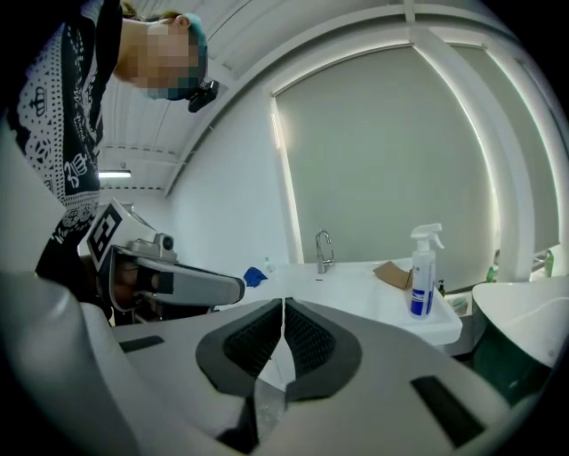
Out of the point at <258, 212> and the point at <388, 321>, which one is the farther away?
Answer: point at <258, 212>
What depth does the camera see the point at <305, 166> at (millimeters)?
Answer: 1019
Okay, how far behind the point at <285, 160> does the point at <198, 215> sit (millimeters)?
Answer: 753
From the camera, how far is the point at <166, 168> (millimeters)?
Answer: 2314
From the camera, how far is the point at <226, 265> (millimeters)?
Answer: 1488
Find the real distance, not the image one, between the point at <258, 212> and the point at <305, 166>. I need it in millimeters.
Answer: 549
